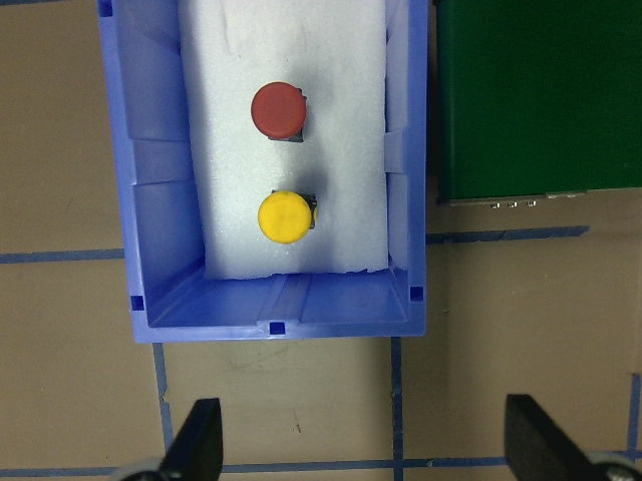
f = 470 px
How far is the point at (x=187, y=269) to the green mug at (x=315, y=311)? Not in frame
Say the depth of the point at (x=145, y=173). Around 33.2 cm
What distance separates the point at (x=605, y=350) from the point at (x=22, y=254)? Around 57.9 cm
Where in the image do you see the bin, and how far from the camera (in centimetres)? (x=151, y=201), 33.9 cm
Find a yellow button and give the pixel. (x=285, y=217)
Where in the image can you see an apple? Not in this picture
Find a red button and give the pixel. (x=278, y=110)
